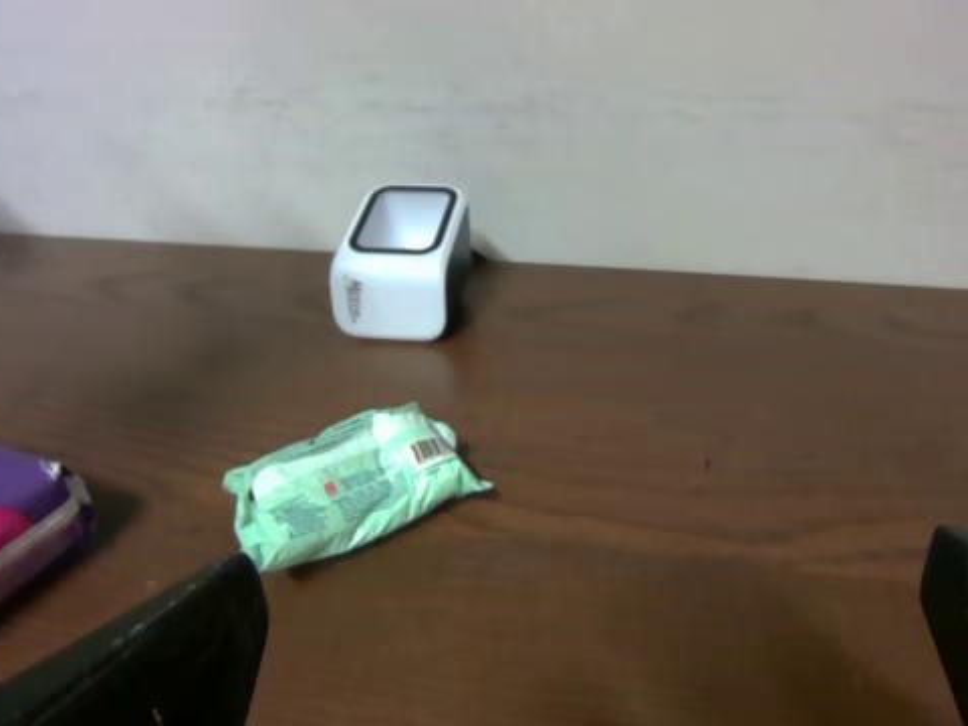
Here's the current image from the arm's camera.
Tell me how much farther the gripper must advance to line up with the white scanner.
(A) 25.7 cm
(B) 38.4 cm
(B)
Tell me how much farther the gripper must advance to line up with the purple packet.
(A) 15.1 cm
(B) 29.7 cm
(A)
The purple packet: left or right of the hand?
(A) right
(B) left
(B)
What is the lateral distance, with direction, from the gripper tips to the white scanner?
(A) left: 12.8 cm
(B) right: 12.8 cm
(A)
